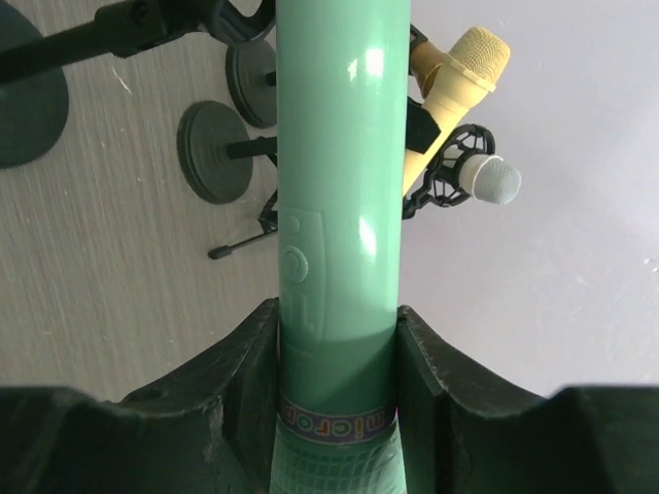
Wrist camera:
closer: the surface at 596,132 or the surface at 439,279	The surface at 596,132.
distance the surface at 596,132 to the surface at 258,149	42.8cm.
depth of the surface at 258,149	46.4cm.
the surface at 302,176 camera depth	10.5cm.
